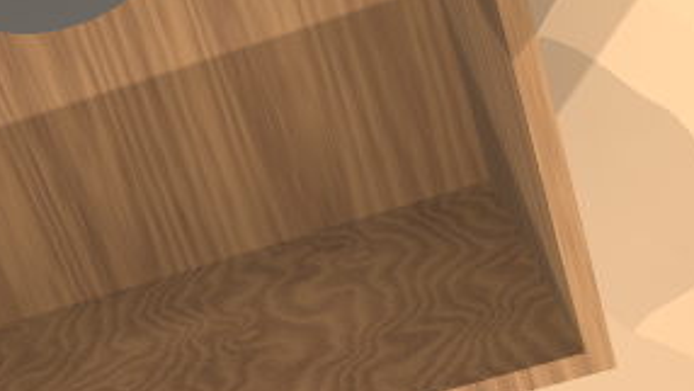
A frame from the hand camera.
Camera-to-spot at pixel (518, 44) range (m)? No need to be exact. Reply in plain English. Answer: As far as I can tell, the spot at pixel (518, 44) is 0.14 meters from the camera.
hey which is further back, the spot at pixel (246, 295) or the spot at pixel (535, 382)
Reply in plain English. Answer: Measured from the camera, the farther of the spot at pixel (246, 295) and the spot at pixel (535, 382) is the spot at pixel (246, 295).
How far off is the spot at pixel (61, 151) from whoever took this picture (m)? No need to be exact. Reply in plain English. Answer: The spot at pixel (61, 151) appears at a camera distance of 0.22 meters.
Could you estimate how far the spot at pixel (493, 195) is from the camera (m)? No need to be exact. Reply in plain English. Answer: The z-distance from the camera to the spot at pixel (493, 195) is 0.22 meters.
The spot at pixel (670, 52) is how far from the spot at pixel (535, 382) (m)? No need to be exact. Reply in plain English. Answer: The real-world distance between the spot at pixel (535, 382) and the spot at pixel (670, 52) is approximately 0.09 meters.
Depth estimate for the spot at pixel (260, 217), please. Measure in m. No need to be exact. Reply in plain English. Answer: In camera coordinates, the spot at pixel (260, 217) has a depth of 0.22 meters.
